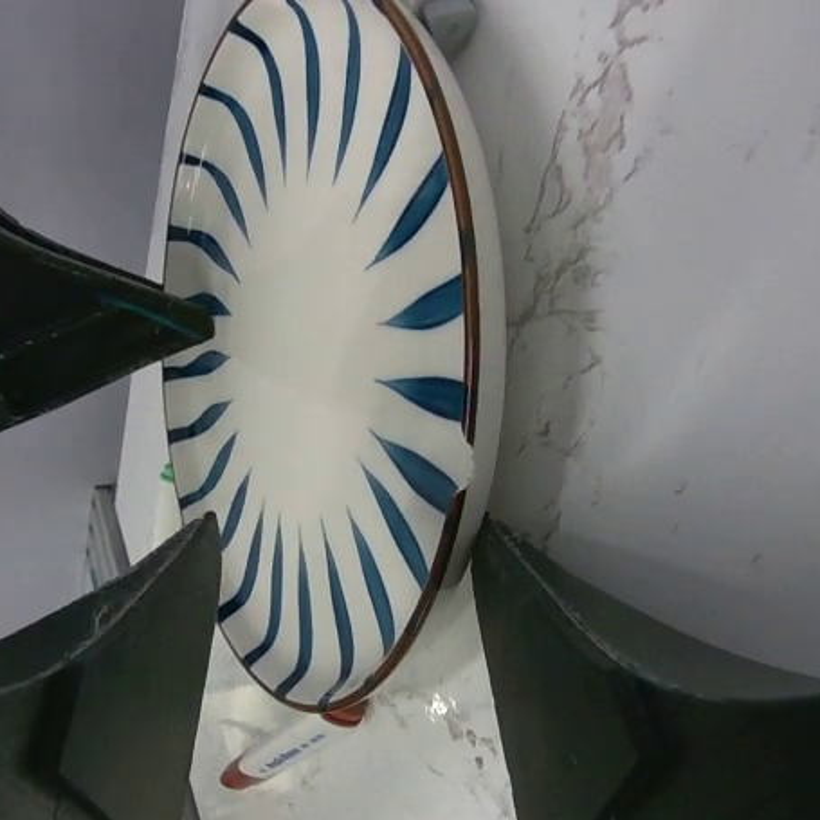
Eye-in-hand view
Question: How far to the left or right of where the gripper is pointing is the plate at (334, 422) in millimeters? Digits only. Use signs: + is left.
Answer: 4

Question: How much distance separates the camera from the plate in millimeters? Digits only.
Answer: 198

